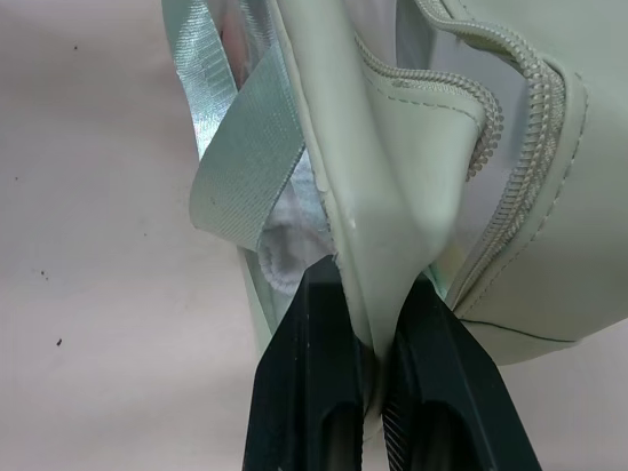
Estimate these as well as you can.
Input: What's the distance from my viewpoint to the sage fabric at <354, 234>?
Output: 2.5 in.
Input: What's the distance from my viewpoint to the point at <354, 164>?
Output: 2.6 in.
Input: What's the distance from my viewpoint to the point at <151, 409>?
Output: 7.1 in.
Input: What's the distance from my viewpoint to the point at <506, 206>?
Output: 3.1 in.
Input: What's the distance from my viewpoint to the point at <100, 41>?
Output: 10.6 in.
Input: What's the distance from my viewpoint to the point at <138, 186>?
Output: 8.8 in.
